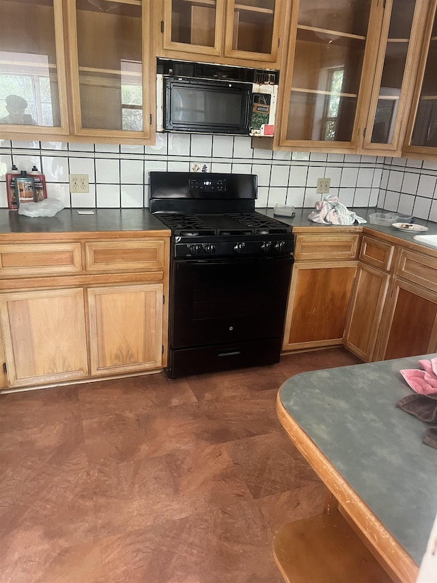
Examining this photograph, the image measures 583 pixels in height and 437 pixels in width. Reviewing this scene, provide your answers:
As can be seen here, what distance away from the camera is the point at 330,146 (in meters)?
2.63

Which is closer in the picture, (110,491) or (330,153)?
(110,491)

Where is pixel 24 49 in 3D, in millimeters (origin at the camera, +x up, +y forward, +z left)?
(1164, 2049, 935)

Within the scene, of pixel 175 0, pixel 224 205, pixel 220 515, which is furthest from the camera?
pixel 224 205

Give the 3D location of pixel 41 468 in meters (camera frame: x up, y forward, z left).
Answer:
(-0.73, 1.77, 0.74)

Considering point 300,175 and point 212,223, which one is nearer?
point 212,223

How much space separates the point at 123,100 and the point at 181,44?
41cm

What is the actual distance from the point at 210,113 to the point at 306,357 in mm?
1608

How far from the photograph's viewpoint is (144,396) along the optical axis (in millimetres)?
2289

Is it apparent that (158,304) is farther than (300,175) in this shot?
No

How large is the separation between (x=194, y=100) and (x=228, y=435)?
1741 mm

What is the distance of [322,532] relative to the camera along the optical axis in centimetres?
98

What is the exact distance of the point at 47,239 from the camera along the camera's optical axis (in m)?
2.00

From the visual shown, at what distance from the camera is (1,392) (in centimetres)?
222

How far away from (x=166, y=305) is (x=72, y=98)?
3.74 ft

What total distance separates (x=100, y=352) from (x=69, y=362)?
17 centimetres

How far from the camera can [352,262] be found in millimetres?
2645

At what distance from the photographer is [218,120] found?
93.4 inches

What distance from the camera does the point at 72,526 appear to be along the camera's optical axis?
152cm

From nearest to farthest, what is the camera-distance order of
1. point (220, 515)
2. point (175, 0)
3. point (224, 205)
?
point (220, 515) → point (175, 0) → point (224, 205)

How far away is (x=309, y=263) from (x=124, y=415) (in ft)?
4.45

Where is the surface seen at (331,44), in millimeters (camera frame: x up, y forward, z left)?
(1464, 2527, -671)

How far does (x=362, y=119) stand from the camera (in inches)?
103
